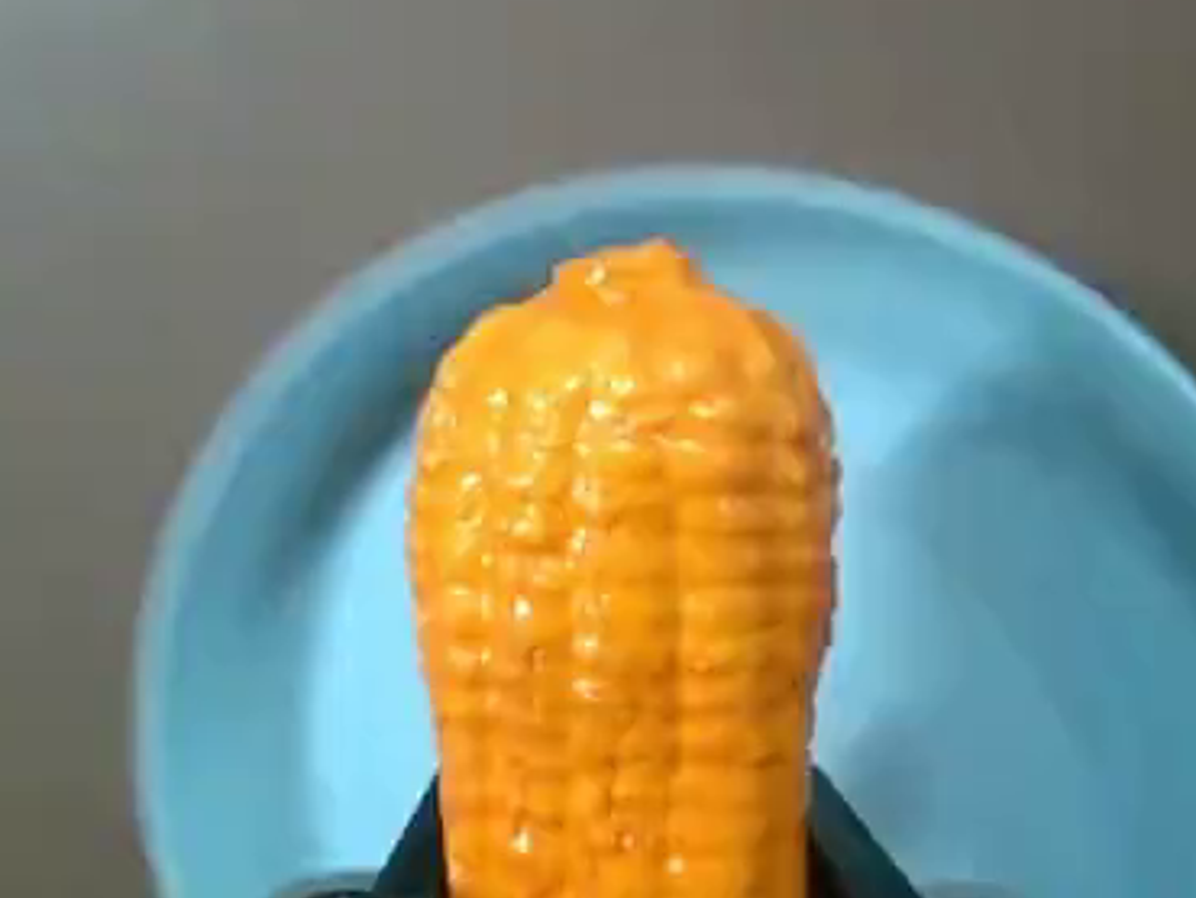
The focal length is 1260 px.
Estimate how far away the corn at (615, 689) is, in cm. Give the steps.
Actual size ≈ 3.7 cm
Opposite edges: (431, 689), (816, 689)
Size in the image = 816 - 431 = 385 px
Distance = focal length × actual size / size in the image = 1260 × 3.7 / 385 = 12.1 cm
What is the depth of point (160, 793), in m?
0.199
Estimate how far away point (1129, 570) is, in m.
0.186
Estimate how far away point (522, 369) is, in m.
0.117
